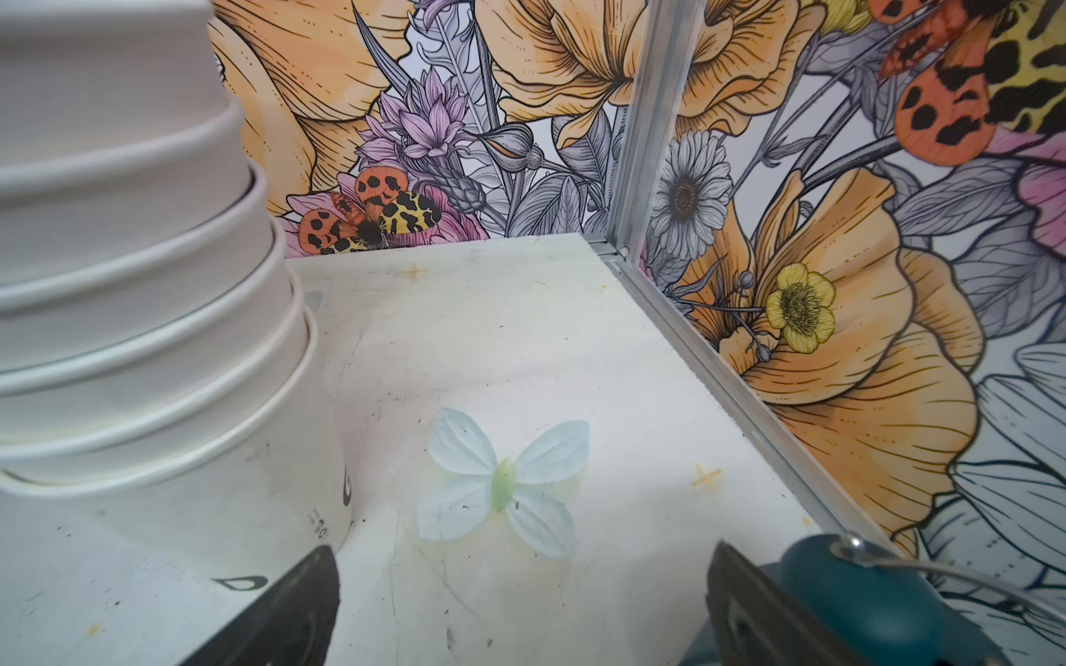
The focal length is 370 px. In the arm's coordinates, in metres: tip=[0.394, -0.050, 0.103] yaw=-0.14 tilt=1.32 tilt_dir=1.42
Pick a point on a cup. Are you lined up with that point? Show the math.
Cup: pixel (86, 206)
Going straight down, the gripper lands at: (517, 662)
Offset right in the picture: about -0.093 m
Offset up in the picture: about 0.036 m
Picture right, in the arm's axes = (cos(yaw), sin(yaw)) = (cos(-0.14), sin(-0.14)) = (0.990, -0.140)
Picture up, in the arm's axes = (-sin(yaw), cos(yaw)) = (0.140, 0.990)
Move = offset right * picture right + offset up * picture up = -0.093 * (0.990, -0.140) + 0.036 * (0.140, 0.990) = (-0.087, 0.049) m
Target = tip + move = (0.394, -0.050) + (-0.087, 0.049) = (0.307, -0.001) m
Distance to move = sqrt((-0.087)^2 + 0.049^2) = 0.100 m
Lined up (within 0.02 m)? 0.100 >= 0.02, so no
